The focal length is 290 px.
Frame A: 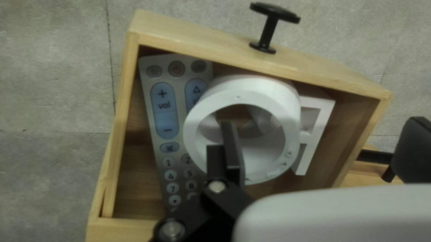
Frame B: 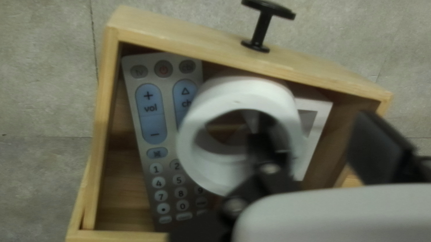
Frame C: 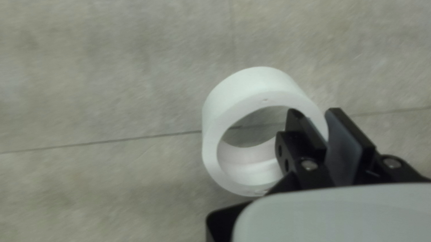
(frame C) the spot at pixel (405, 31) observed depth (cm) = 22
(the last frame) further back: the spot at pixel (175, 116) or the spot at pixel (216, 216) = spot at pixel (175, 116)
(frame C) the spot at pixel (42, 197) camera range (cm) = 27
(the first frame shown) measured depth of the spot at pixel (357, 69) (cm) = 33
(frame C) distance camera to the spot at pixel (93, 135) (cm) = 25
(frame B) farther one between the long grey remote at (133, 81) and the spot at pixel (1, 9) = spot at pixel (1, 9)
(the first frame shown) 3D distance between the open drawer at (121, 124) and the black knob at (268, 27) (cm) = 10
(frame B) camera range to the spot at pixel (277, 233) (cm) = 7
